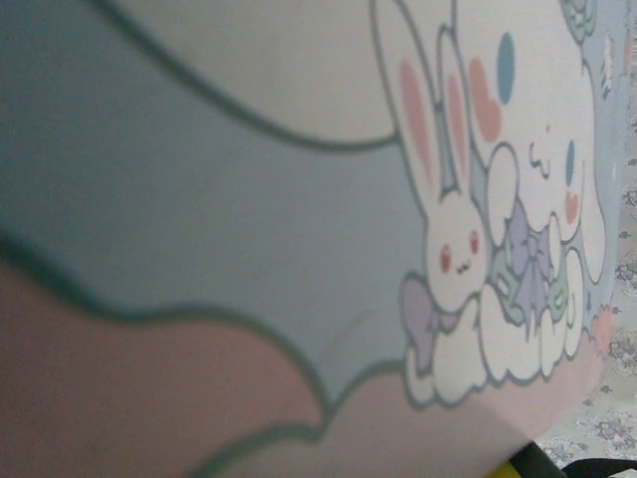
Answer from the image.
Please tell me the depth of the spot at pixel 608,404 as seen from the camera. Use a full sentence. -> Along the camera's viewing axis, the spot at pixel 608,404 is 22.0 inches out.
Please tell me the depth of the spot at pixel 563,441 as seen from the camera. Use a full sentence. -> Along the camera's viewing axis, the spot at pixel 563,441 is 22.5 inches out.
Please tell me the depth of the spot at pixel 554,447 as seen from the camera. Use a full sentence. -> Along the camera's viewing axis, the spot at pixel 554,447 is 22.6 inches out.
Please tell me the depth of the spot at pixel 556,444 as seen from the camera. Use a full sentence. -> Along the camera's viewing axis, the spot at pixel 556,444 is 22.6 inches out.
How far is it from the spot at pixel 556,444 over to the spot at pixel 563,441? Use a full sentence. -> distance from the spot at pixel 556,444 to the spot at pixel 563,441 is roughly 0.4 inches
